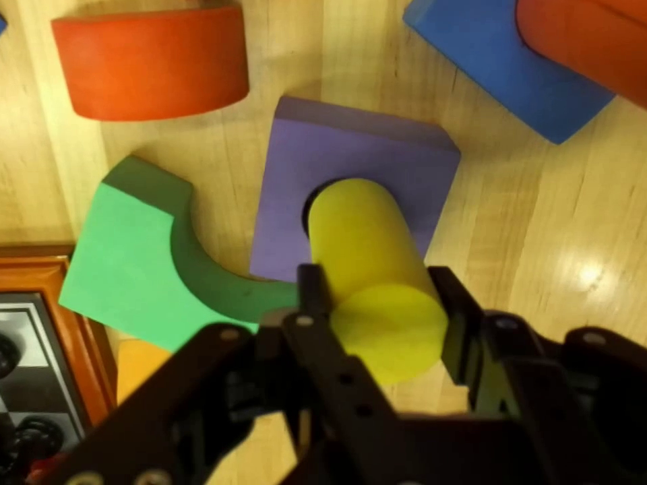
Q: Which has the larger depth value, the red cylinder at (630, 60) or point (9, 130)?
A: Point (9, 130).
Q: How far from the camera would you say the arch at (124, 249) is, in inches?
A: Around 8.7 inches.
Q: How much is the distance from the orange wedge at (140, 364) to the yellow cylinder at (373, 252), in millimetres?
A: Around 196 millimetres.
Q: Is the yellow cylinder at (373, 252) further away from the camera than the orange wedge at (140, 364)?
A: No.
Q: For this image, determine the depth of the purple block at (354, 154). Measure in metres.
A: Around 0.199 metres.
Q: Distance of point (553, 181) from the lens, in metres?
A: Around 0.246 metres.
